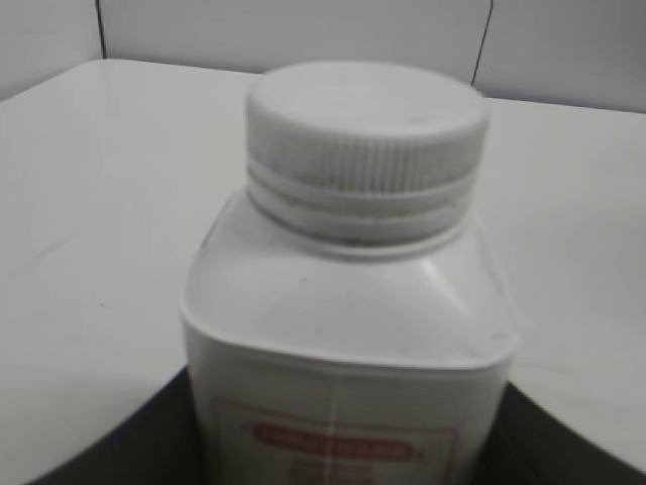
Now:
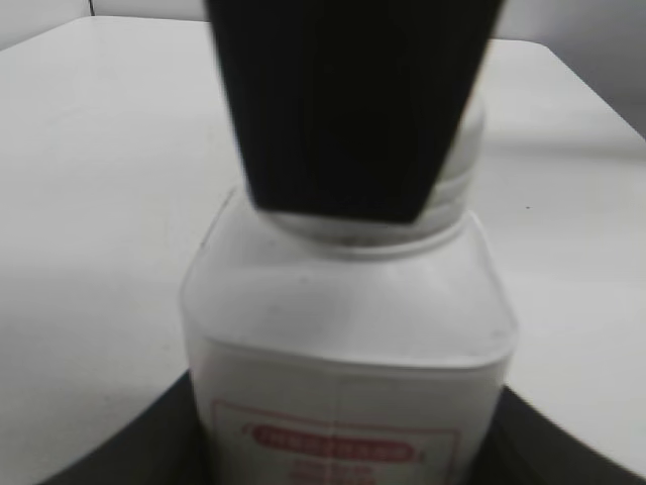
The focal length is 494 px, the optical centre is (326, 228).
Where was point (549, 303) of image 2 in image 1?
out of view
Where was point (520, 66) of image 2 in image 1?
out of view
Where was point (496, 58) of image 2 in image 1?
out of view
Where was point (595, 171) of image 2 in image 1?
out of view
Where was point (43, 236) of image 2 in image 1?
out of view
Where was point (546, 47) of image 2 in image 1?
out of view
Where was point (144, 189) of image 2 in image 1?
out of view
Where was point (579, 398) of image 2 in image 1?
out of view
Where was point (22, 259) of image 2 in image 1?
out of view
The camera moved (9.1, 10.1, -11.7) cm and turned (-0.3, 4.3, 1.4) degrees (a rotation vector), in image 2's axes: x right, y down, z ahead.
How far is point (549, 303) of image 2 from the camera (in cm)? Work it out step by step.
Match in image 1: out of view, so can't triangulate
Estimated depth ~ 20.7 cm
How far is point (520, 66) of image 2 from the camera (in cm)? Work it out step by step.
Match in image 1: out of view, so can't triangulate
Estimated depth ~ 45.3 cm
